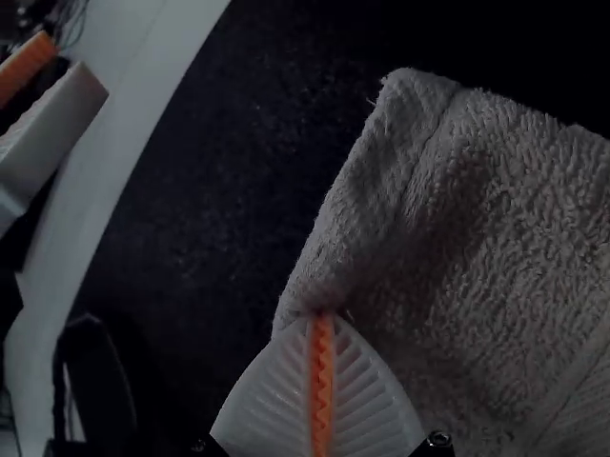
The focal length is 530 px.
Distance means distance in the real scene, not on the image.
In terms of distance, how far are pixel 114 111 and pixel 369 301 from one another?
43.4cm

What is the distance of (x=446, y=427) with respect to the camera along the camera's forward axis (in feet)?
0.46

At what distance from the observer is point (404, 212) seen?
14.6cm

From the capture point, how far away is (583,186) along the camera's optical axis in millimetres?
126

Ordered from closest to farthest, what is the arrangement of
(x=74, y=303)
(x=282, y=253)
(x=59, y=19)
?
(x=282, y=253) < (x=74, y=303) < (x=59, y=19)

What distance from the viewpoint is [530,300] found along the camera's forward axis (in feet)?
0.44

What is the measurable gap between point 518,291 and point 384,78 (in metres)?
0.11

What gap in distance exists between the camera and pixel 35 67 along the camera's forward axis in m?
0.19

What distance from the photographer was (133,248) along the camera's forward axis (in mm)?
351

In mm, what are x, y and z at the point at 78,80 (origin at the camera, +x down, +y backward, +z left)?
(-41, -118, 60)

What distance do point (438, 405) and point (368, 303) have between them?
0.123 ft

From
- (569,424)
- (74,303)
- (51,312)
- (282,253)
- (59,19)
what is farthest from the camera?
(59,19)

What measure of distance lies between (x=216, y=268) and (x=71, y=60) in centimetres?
73.0

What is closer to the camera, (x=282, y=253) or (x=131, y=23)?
(x=282, y=253)

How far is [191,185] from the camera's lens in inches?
12.15

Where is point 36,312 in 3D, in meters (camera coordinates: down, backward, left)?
(0.099, -0.603, 0.365)

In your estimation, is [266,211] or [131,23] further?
[131,23]

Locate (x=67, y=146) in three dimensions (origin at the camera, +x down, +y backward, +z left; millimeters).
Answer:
(-24, -121, 63)

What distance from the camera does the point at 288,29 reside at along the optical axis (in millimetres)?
271

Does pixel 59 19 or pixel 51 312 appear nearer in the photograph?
pixel 51 312

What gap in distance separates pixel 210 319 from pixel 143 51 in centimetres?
33.0

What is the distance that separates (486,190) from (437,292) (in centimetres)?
3.3

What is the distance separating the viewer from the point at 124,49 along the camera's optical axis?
1.767 ft
